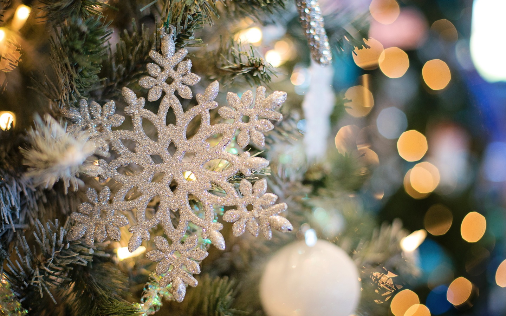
* **width of the snowflake ornament at <176, 168>:** 11.0 cm
* **lens-to-snowflake ornament at <176, 168> distance:** 16.5 cm
